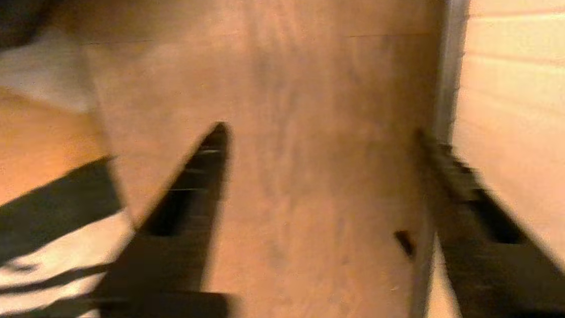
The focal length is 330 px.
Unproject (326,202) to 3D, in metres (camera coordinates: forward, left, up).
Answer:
(0.536, -0.073, -0.072)

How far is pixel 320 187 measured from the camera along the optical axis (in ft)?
1.725

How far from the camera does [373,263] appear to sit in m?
0.587

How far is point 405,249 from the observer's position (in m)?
0.584

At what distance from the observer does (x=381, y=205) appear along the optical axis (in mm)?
544

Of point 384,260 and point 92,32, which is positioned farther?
point 384,260

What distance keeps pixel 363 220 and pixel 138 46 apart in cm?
43.1

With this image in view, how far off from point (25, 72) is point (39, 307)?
39.3cm

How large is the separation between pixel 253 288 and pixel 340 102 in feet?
1.179

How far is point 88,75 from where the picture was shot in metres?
0.443

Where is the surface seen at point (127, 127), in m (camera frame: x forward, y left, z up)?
(0.471, 0.221, 0.045)

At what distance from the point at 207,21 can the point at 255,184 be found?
0.804 feet

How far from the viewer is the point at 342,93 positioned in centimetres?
47.7

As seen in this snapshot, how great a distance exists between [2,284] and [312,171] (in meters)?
0.535

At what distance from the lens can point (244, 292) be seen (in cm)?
58.8

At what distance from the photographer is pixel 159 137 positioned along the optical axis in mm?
480

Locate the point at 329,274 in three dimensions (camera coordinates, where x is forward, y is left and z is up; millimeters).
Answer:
(587, -85, -207)

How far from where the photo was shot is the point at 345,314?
625mm

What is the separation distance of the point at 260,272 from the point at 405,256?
0.866ft
